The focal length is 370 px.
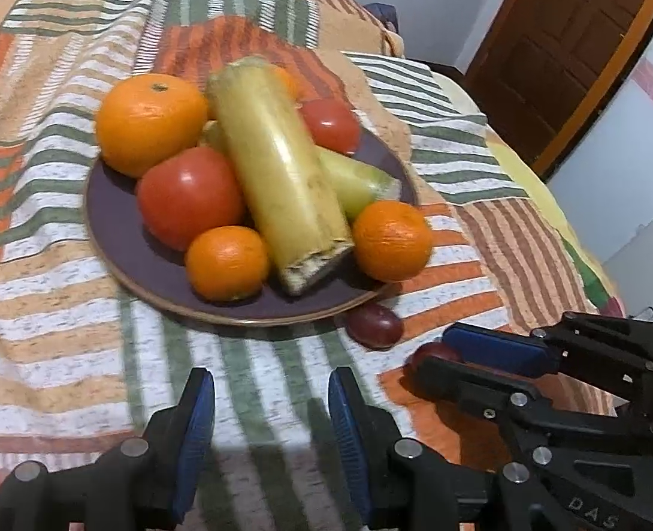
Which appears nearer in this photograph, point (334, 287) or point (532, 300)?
point (334, 287)

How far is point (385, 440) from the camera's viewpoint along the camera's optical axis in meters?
0.082

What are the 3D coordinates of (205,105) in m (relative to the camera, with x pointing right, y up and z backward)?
(-0.066, 0.092, -0.187)

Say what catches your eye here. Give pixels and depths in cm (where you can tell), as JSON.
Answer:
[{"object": "dark purple plate", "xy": [129, 252], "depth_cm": 15.4}, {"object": "wooden door", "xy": [573, 6]}]

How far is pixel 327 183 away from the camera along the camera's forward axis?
6.01 inches

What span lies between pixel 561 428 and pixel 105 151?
0.238 m

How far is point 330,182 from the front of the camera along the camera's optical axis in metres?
0.156

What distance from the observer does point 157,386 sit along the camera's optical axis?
0.131 metres

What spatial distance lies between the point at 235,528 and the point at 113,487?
7.2cm

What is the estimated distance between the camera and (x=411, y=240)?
5.94 inches

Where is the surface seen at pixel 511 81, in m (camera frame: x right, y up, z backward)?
(1.075, 1.025, -1.700)

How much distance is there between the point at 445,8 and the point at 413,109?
185.0 cm

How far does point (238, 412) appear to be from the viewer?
13.5 centimetres

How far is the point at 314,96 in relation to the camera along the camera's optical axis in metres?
0.283

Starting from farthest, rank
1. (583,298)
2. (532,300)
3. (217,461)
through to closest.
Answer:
(583,298) → (532,300) → (217,461)

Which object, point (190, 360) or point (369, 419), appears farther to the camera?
point (190, 360)

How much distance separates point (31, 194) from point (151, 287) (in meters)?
0.105

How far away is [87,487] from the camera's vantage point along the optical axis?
5.6 centimetres
